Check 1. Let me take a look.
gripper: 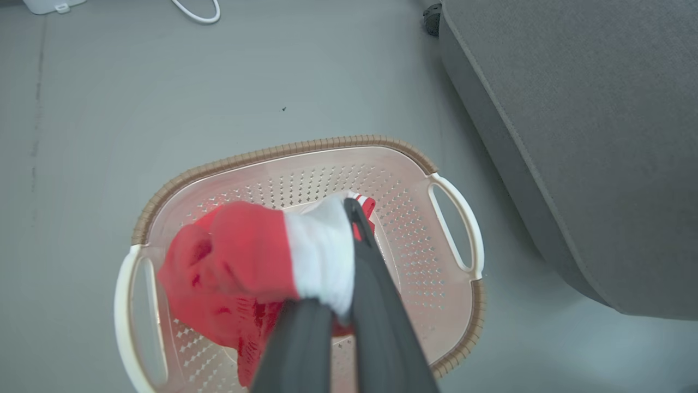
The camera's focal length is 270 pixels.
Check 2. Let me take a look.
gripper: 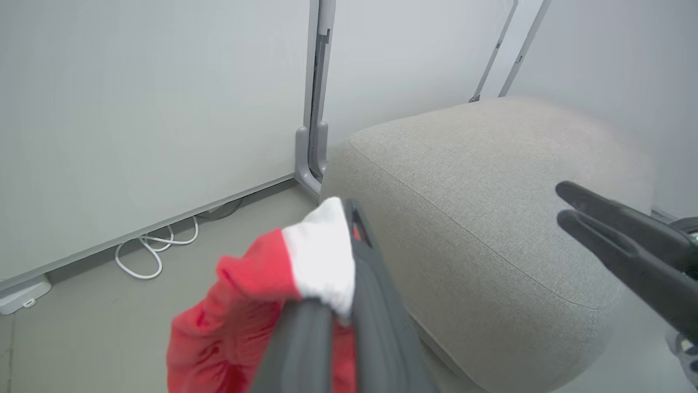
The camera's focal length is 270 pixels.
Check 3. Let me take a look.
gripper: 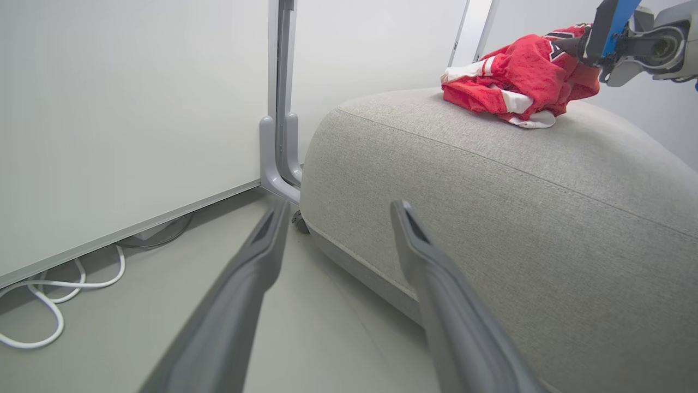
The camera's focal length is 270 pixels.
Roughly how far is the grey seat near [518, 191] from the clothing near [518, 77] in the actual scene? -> about 6.2 inches
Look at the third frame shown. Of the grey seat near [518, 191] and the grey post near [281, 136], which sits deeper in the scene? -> the grey post
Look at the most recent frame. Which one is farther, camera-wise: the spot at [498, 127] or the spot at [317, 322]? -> the spot at [317, 322]
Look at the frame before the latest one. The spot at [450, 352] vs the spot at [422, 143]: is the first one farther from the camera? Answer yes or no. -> no
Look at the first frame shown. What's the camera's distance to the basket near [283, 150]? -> about 10.3 inches
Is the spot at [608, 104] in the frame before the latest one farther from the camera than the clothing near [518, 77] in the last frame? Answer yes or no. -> yes
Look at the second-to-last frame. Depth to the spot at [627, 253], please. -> about 4.1 inches
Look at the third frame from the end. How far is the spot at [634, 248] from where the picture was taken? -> about 10.6 inches
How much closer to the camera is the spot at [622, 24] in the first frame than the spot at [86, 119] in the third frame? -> 4.9 inches
